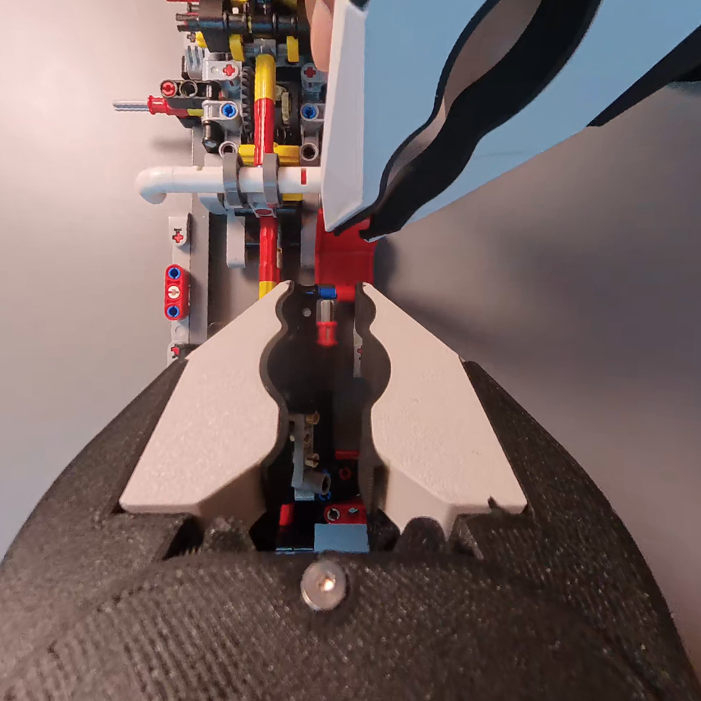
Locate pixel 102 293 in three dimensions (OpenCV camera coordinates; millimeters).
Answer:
(-117, -27, 171)

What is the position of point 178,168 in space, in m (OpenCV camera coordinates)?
(-0.055, -0.059, 0.115)

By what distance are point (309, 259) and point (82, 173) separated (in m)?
0.117

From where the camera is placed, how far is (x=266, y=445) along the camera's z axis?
7.4cm

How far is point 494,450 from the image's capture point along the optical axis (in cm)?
7.6

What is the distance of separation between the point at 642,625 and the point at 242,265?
157 millimetres

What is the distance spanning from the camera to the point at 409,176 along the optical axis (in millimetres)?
107

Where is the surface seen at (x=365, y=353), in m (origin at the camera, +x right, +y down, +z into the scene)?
(0.004, 0.000, 0.107)

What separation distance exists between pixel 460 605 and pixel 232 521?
3.4 cm

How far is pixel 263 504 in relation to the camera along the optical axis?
7.4 centimetres

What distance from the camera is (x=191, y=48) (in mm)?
140

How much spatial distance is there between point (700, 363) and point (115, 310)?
27.9 cm

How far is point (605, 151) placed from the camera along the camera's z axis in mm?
185

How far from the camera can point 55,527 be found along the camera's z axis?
0.059m

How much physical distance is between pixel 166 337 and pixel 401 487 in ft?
0.475

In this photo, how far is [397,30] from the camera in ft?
0.209

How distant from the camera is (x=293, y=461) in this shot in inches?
5.73
